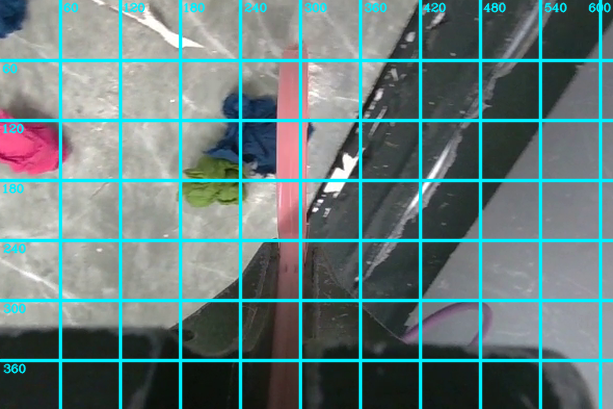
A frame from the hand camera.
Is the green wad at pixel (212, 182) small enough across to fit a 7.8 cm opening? Yep
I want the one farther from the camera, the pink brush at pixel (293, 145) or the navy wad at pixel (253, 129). The navy wad
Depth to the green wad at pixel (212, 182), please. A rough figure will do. ~26 cm
